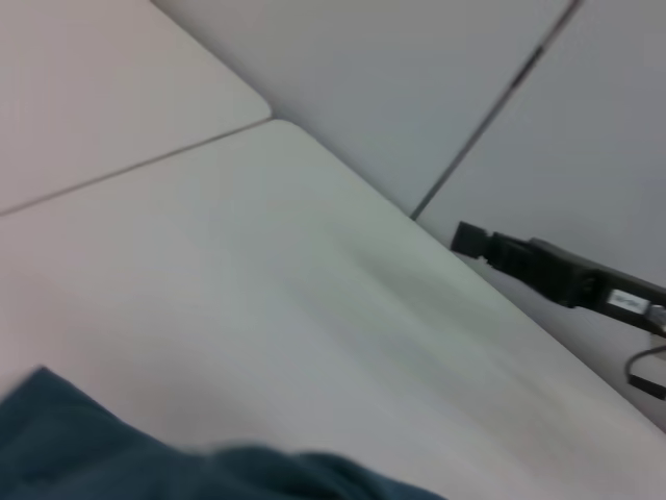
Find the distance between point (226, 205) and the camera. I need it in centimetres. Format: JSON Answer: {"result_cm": 51.7}
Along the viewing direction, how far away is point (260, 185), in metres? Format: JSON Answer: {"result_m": 0.560}
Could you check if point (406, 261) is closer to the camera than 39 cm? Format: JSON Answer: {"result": false}
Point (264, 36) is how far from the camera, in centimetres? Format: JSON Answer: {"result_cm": 65.8}
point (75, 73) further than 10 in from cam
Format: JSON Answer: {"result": true}
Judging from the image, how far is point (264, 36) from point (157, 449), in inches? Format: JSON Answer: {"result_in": 18.1}
